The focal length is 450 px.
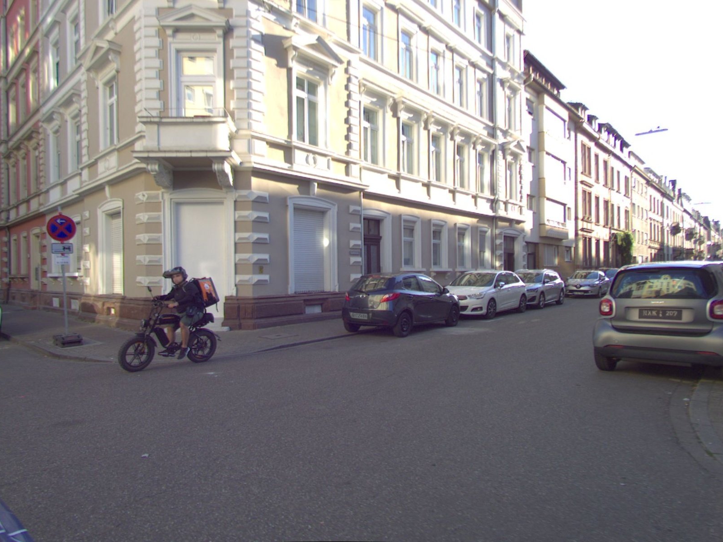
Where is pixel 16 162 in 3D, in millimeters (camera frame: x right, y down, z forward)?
(-17551, -5380, 22053)

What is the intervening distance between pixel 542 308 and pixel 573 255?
1823 centimetres

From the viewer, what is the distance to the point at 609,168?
136 feet

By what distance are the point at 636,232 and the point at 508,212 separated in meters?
34.4

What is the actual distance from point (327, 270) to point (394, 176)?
16.4ft

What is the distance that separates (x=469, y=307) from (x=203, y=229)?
7.93m

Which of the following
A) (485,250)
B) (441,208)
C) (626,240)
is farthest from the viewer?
(626,240)

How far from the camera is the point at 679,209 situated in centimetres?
7675

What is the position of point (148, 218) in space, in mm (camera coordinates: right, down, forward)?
(-5464, -1312, 11310)

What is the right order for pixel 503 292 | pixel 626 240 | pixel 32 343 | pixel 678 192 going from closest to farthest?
1. pixel 32 343
2. pixel 503 292
3. pixel 626 240
4. pixel 678 192

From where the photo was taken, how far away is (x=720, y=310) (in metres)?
5.85

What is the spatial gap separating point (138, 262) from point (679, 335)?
449 inches

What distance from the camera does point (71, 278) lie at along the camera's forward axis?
15.7 m

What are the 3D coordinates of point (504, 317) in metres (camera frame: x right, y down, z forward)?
(4.71, 1.49, 15.16)

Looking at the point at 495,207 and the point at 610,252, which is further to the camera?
the point at 610,252

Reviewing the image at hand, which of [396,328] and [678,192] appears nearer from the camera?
[396,328]

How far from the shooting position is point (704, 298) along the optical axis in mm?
5878

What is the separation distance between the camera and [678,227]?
71060 millimetres

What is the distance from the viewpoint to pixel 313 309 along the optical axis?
13.2 meters

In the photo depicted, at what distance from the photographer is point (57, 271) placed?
17.8m

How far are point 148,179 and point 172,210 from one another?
3.28 ft

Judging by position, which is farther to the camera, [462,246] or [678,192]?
[678,192]

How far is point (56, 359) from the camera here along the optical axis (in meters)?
8.76
